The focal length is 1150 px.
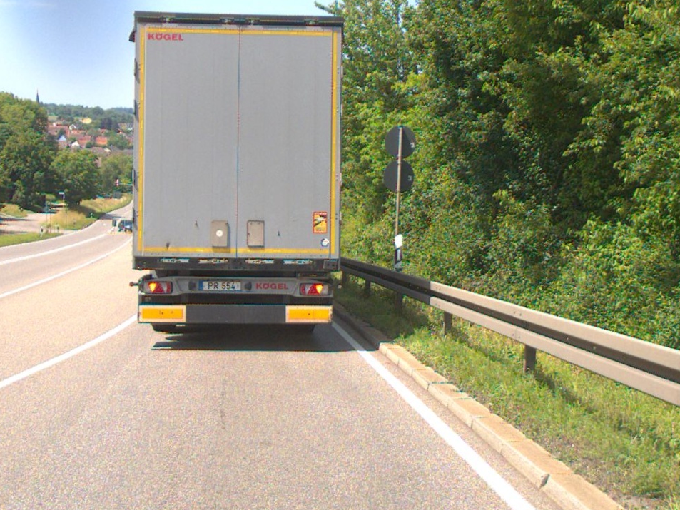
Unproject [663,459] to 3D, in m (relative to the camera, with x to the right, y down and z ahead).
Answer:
(1.91, 1.16, 6.97)

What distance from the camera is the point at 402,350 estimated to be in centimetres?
1370

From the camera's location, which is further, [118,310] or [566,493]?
[118,310]

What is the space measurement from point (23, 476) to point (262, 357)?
259 inches

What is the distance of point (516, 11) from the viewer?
1820 centimetres

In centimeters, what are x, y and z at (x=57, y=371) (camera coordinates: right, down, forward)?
(-293, 115, 1185)

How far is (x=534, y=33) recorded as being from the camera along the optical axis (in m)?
17.4

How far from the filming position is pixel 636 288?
1436cm

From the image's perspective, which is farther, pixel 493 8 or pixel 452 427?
pixel 493 8

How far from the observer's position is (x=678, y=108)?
12.9m

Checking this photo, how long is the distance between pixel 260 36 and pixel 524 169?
9189 millimetres

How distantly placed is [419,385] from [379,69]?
2771 cm

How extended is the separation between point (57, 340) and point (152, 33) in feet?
13.5

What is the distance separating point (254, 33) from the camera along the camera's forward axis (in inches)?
545

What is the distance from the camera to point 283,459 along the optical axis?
7.61 meters

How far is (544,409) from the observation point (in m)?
8.90

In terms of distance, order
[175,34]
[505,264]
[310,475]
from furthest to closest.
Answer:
[505,264]
[175,34]
[310,475]

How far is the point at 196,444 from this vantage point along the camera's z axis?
8.10 metres

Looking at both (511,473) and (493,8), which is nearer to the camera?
(511,473)

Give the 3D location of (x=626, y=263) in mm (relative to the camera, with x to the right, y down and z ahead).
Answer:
(3570, 102, 14618)

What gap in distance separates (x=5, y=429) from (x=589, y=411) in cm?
442

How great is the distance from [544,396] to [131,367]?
227 inches

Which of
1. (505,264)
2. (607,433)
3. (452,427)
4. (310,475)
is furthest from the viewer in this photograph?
(505,264)
